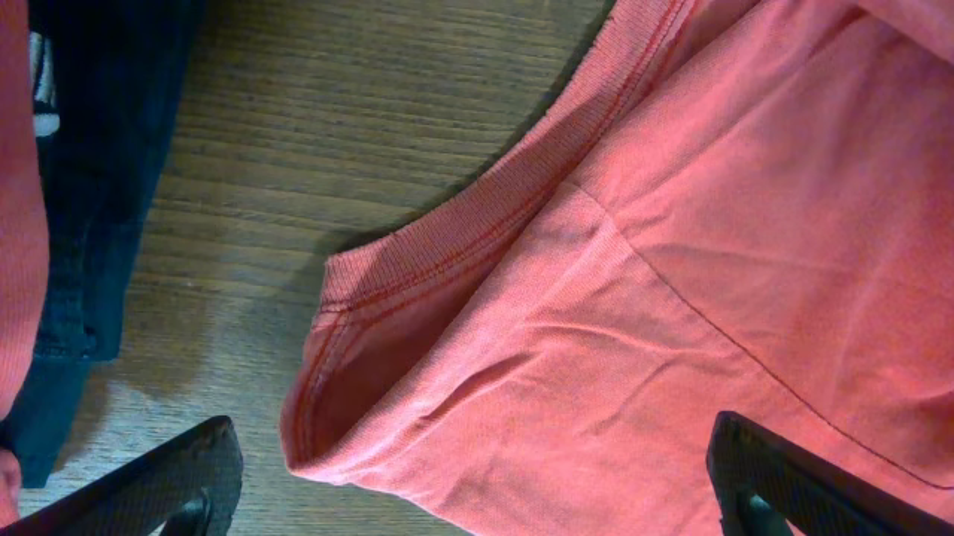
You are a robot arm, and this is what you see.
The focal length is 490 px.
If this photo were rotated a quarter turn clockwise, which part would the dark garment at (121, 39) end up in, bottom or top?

top

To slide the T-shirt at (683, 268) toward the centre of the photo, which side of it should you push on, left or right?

right

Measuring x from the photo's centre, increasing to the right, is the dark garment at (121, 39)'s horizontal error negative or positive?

negative

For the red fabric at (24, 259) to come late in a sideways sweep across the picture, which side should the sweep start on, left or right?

right

